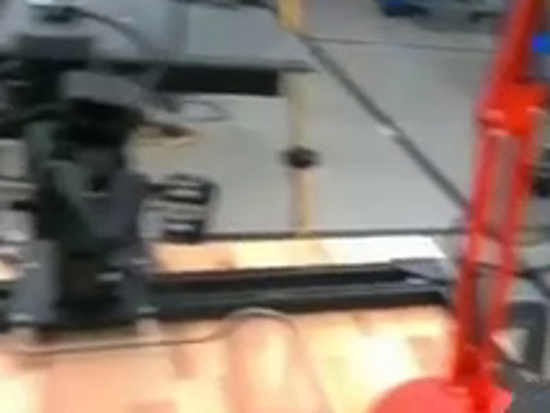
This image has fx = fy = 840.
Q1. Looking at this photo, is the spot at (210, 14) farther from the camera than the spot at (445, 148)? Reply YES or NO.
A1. NO.

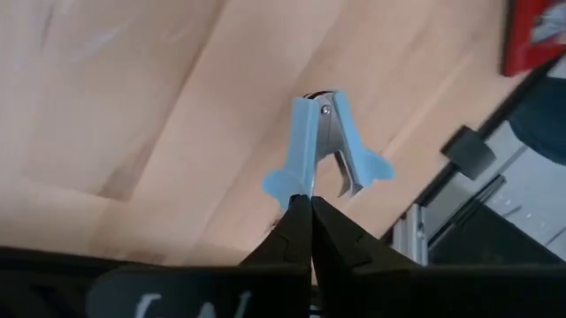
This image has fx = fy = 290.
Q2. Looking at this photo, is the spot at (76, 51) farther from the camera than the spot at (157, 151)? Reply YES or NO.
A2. NO.

